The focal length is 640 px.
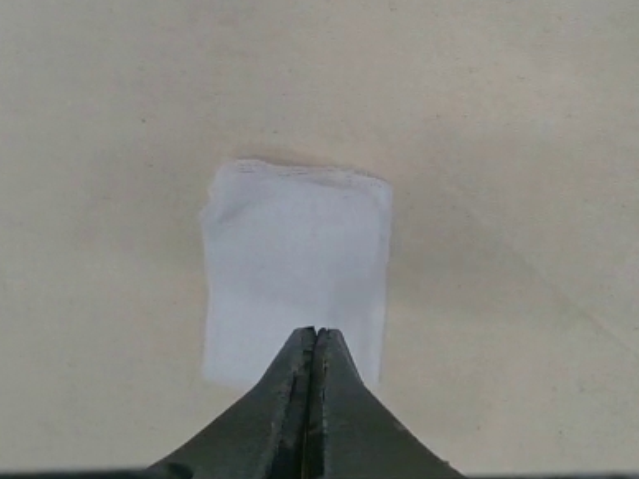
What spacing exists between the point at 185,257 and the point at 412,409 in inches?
3.11

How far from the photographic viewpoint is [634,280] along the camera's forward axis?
16.3 cm

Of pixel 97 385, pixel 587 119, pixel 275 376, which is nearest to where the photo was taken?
pixel 275 376

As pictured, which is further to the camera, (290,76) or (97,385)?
(97,385)

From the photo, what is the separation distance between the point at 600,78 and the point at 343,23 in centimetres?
6.2

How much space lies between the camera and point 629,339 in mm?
169

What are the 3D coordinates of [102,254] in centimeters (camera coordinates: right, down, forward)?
(-6.2, 0.4, 18.7)

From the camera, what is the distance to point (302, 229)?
0.570 ft

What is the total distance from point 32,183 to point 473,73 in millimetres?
124

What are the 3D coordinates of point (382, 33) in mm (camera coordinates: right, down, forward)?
(15, -49, 152)

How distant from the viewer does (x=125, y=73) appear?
16.7 centimetres

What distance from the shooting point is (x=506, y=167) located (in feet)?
0.519

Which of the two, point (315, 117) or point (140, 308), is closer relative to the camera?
point (315, 117)

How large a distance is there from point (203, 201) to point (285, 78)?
4.1 cm

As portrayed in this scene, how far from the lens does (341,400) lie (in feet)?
0.326

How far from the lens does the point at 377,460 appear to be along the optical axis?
0.249 ft

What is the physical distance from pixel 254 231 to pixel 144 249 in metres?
0.033

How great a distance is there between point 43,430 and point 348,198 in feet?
0.430

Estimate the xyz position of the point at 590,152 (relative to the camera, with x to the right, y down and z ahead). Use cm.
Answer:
(6.6, -2.1, 15.3)

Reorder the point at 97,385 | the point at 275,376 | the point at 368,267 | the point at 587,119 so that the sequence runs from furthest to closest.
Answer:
the point at 97,385
the point at 368,267
the point at 587,119
the point at 275,376

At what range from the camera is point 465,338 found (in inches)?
6.97

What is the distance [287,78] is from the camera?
0.524 ft

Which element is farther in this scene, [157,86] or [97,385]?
[97,385]
